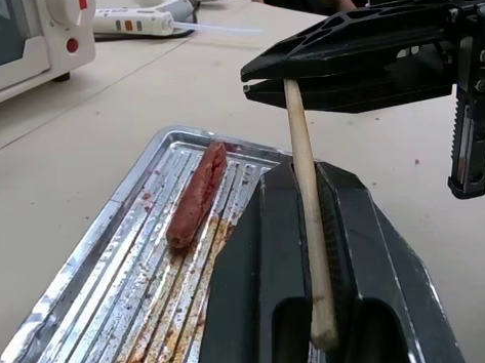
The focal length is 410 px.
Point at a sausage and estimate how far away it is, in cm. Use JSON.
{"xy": [195, 204], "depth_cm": 24.9}
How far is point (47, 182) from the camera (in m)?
0.276
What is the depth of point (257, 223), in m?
0.071
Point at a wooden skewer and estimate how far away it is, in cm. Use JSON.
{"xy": [324, 325], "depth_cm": 6.3}
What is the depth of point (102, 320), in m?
0.194
